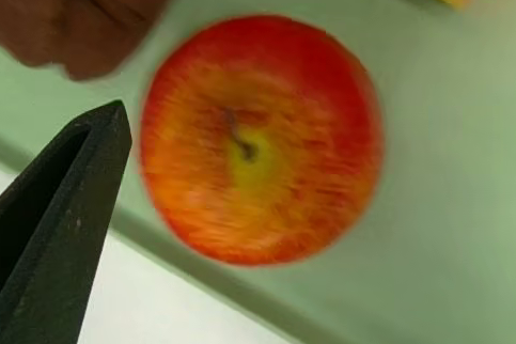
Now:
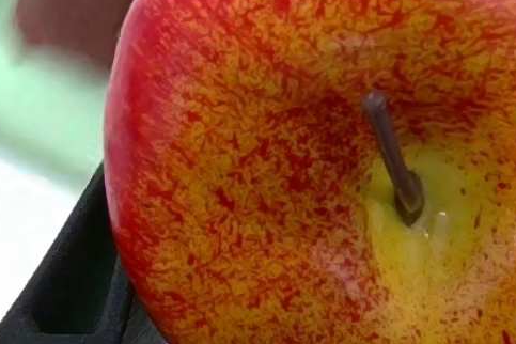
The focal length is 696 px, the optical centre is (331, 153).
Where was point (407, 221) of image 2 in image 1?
moved
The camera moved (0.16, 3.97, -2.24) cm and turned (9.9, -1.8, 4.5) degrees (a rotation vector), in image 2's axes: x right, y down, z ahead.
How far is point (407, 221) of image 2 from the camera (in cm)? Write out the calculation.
Match in image 1: it moved, so can't triangulate
Estimated depth ≈ 7.5 cm
